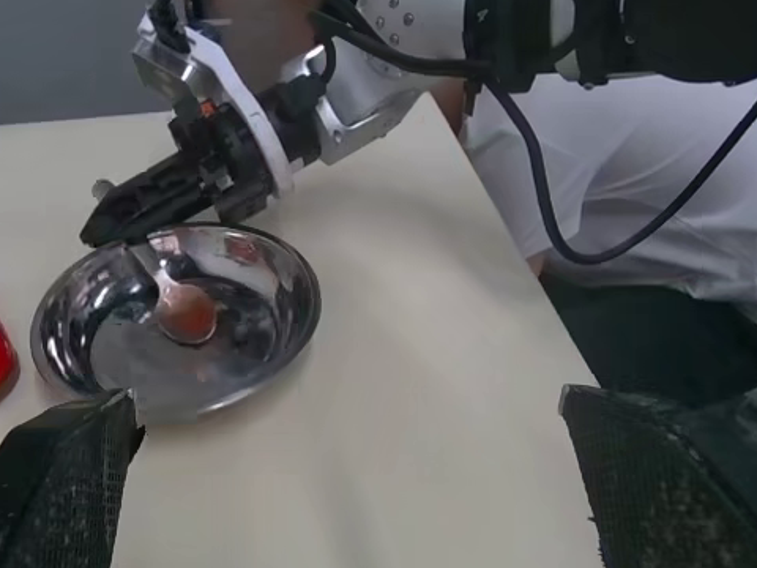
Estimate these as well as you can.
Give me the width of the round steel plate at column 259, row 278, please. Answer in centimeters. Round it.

approx. 14 centimeters

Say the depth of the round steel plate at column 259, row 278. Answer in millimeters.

approx. 329 millimeters

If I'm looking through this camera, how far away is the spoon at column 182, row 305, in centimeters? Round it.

approx. 32 centimeters

